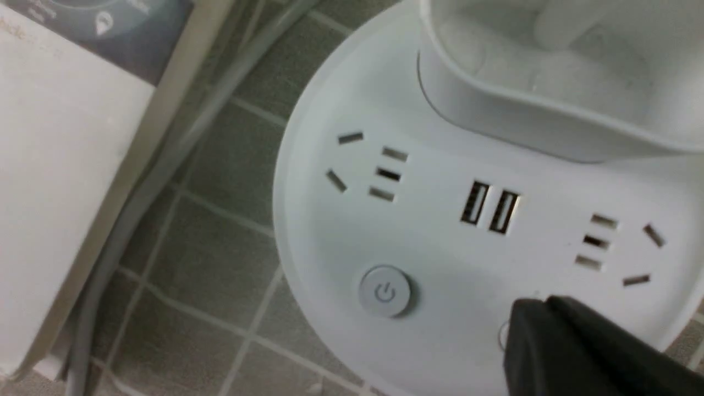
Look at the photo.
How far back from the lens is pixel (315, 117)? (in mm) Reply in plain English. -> From the viewpoint of this photo, pixel (315, 117) is 151 millimetres away.
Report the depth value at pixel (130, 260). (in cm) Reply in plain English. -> The distance between the lens and pixel (130, 260) is 19.2 centimetres.
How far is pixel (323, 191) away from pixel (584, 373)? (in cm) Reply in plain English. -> The real-world distance between pixel (323, 191) and pixel (584, 373) is approximately 8.9 centimetres.
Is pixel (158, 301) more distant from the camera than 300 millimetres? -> No
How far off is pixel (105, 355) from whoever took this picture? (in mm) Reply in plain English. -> In this image, the depth of pixel (105, 355) is roughly 195 millimetres.
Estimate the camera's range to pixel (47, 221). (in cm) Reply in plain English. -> Relative to the camera, pixel (47, 221) sits at a depth of 15.6 centimetres.
